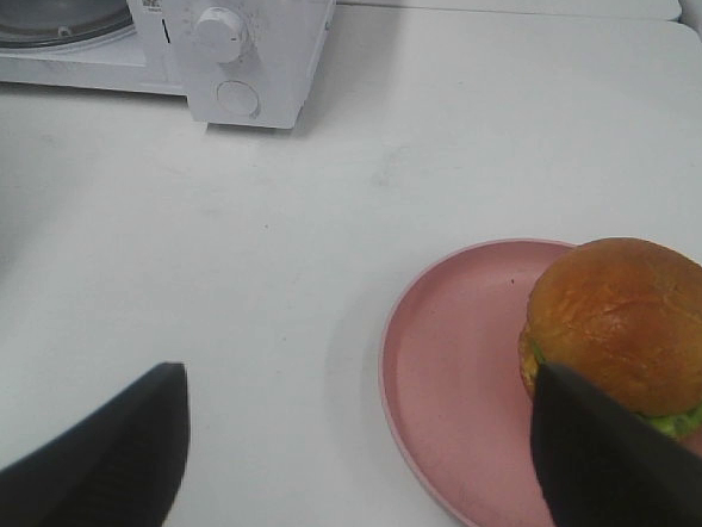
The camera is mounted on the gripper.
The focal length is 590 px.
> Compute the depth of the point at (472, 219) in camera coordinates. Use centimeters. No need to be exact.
47 centimeters or so.
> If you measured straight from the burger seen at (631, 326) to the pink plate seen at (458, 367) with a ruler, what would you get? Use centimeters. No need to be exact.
My estimate is 12 centimeters.
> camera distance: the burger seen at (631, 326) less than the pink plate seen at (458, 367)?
yes
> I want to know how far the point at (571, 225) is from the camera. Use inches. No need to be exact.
Depth: 18 inches.
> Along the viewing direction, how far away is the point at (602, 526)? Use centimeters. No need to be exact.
Close to 9 centimeters.
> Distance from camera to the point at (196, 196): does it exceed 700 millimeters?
no
